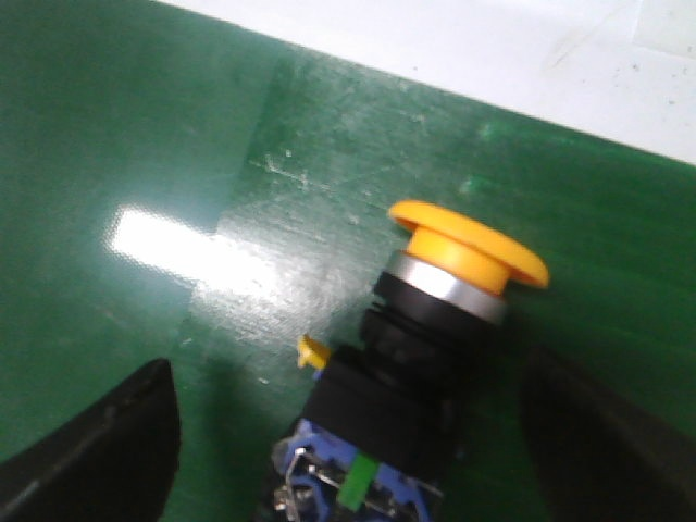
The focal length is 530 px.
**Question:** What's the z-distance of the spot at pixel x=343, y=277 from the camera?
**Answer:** 14.4 cm

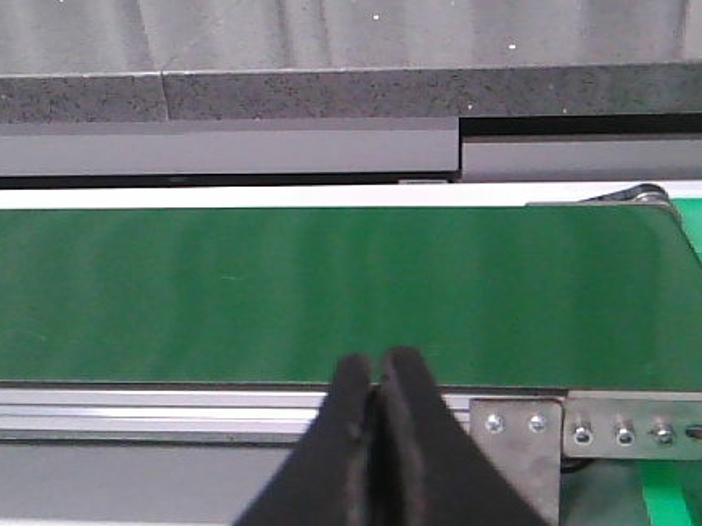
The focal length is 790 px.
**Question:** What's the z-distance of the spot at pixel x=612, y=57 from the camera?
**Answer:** 55.6 cm

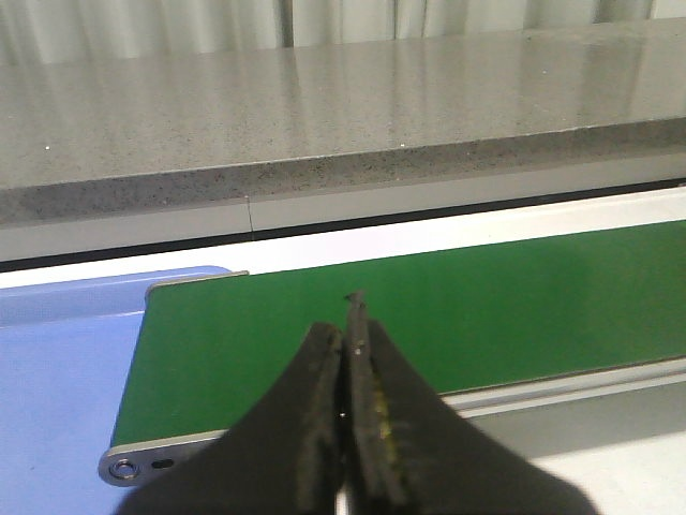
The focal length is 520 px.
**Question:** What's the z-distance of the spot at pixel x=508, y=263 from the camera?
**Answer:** 41.4 cm

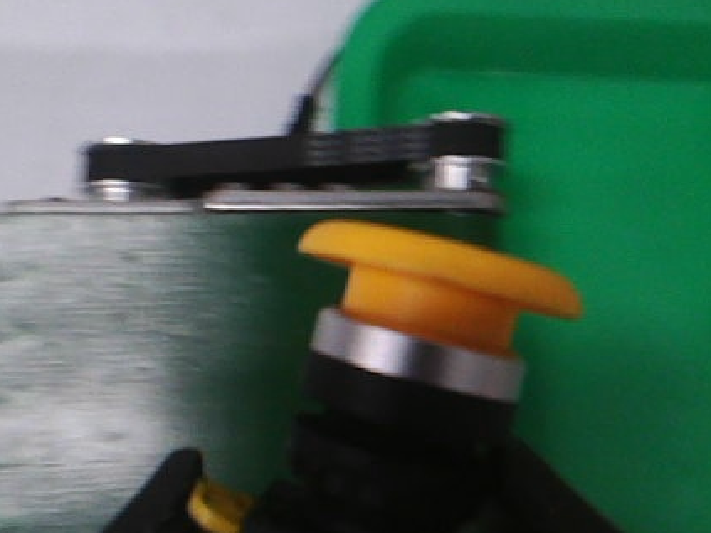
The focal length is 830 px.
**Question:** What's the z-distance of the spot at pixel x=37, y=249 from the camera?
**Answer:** 20.4 cm

